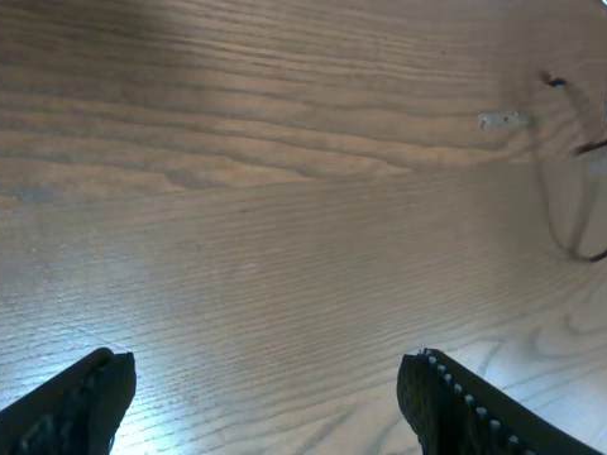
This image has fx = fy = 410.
- d(the spot at pixel (319, 25), the spot at pixel (463, 243)) (centimetres): 23.3
- the spot at pixel (175, 72) vs the spot at pixel (37, 113) nearer: spot at pixel (37, 113)
- straight-line distance the spot at pixel (251, 425) to the spot at pixel (434, 212) (centimetres): 23.2
- depth separation the spot at pixel (319, 25) to the spot at pixel (434, 212) (centimetres): 7.3
- viewer distance to the spot at pixel (251, 425) (centimetres): 27.3
- depth to the spot at pixel (463, 243) (centimetres): 39.7
